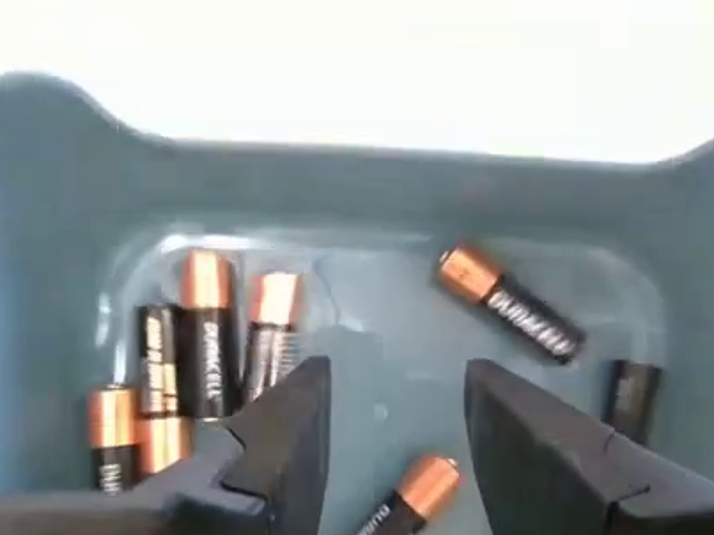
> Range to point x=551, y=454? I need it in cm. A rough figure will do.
around 7 centimeters
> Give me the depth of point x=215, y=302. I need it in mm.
around 169 millimeters
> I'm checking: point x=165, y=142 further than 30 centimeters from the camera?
nope
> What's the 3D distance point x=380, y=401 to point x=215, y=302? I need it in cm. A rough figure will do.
around 6 centimeters
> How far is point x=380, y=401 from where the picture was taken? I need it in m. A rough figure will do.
around 0.18 meters
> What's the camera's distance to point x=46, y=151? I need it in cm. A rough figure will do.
around 13 centimeters
